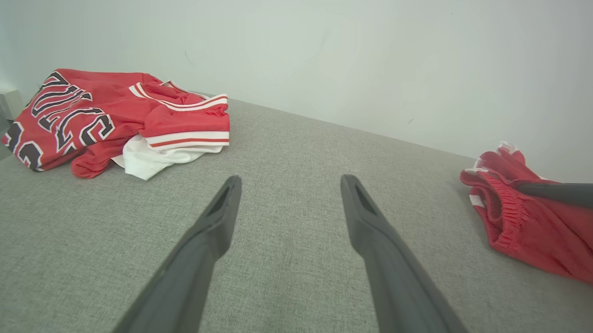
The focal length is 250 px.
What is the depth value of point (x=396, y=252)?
6.9 cm.

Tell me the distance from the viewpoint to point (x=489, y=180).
27.8 cm.

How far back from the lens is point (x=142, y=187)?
22.6 cm.

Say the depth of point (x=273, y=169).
28.2 cm.

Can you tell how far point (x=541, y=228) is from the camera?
23.0 cm.

